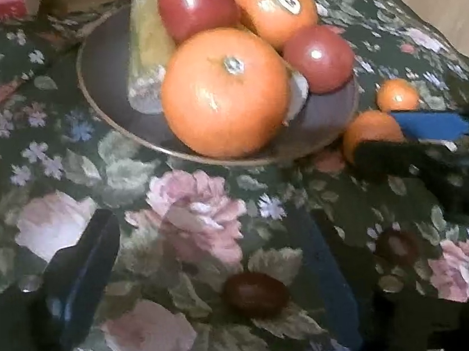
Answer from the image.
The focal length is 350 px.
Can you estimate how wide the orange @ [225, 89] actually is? Approx. 6.0 cm.
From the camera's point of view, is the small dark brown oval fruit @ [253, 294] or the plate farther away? The plate.
